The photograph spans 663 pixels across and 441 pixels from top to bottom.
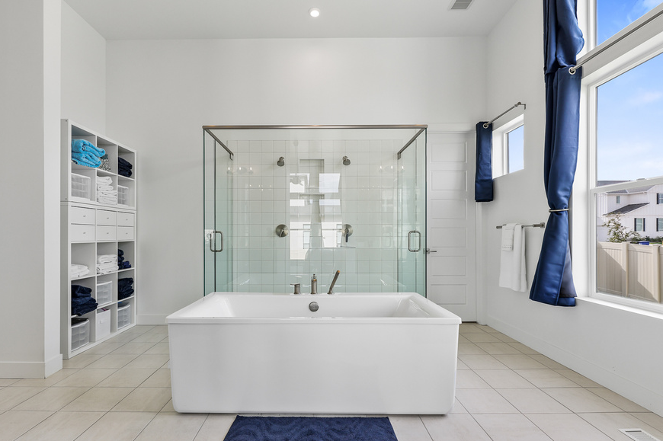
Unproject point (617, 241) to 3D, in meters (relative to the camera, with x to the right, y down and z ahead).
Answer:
(1.77, 0.13, 2.76)

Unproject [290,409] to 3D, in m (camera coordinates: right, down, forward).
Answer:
(-0.22, 0.99, 2.24)

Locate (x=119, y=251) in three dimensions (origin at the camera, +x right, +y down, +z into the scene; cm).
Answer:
(-203, 30, 403)

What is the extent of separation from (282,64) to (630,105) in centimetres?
304

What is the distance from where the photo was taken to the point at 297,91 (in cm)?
442

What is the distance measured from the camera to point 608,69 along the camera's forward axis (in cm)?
276

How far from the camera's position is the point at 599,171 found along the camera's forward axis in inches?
115

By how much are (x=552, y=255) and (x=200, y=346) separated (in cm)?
230

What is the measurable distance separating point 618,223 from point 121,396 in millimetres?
3180

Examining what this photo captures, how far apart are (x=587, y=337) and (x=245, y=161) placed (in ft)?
8.45

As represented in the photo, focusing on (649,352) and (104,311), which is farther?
(104,311)

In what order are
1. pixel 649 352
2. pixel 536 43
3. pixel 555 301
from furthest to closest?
1. pixel 536 43
2. pixel 555 301
3. pixel 649 352

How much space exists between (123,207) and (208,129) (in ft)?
4.77

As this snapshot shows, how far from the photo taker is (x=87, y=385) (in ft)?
8.58

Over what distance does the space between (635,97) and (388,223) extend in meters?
1.65

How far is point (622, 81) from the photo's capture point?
2.72m

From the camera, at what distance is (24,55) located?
277cm

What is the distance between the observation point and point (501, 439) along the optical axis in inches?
79.9

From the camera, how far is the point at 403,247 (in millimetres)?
3160

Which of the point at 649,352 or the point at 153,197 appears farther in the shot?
the point at 153,197

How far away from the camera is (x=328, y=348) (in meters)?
2.25

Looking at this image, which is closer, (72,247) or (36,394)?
(36,394)

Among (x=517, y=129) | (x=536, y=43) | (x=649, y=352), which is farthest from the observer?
(x=517, y=129)
